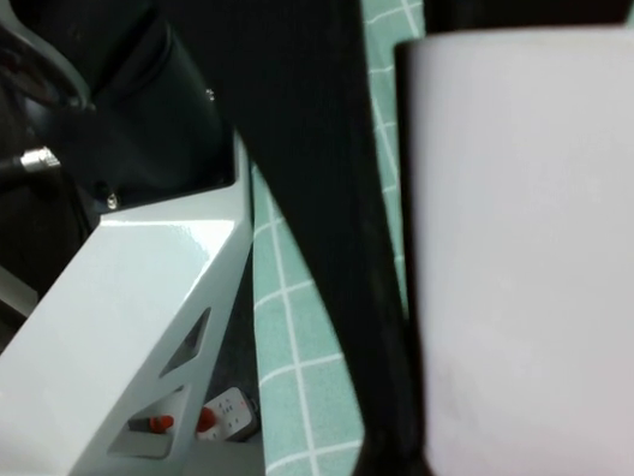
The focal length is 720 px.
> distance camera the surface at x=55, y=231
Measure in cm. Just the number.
146.4
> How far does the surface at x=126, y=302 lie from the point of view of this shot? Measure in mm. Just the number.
472
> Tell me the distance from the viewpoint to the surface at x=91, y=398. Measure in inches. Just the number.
19.1
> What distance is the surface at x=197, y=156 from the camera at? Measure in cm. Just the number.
45.5
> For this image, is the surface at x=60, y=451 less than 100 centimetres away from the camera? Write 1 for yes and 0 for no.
1
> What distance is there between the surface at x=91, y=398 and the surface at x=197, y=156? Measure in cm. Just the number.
17.8
